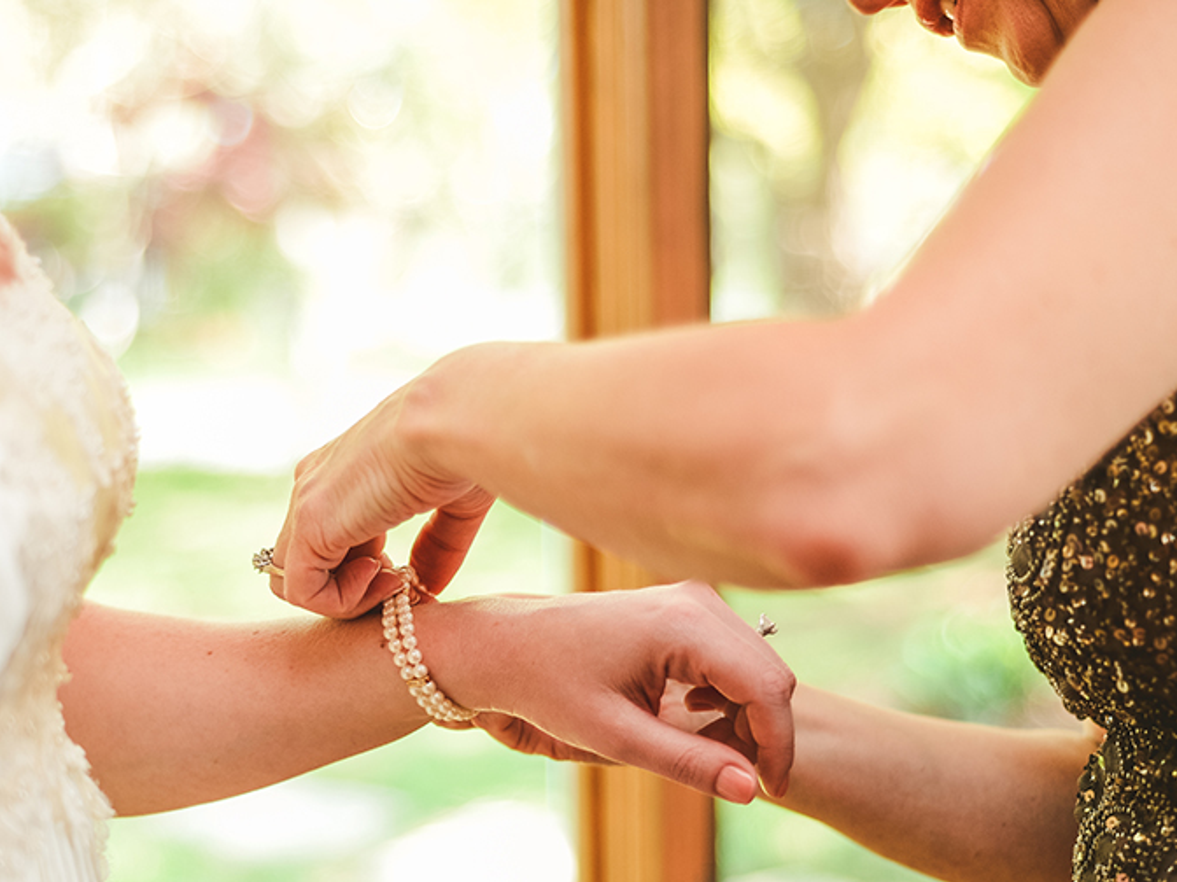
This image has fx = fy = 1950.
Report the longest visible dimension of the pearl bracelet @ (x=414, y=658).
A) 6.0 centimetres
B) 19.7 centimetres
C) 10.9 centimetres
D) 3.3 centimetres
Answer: A) 6.0 centimetres
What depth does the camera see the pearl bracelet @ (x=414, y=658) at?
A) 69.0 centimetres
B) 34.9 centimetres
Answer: A) 69.0 centimetres
